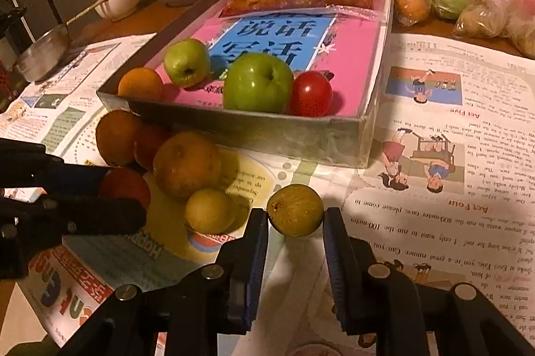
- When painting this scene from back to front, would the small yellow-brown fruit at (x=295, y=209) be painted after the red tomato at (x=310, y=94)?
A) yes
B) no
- A
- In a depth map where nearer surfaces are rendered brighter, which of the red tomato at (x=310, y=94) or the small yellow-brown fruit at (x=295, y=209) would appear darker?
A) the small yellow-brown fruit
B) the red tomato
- B
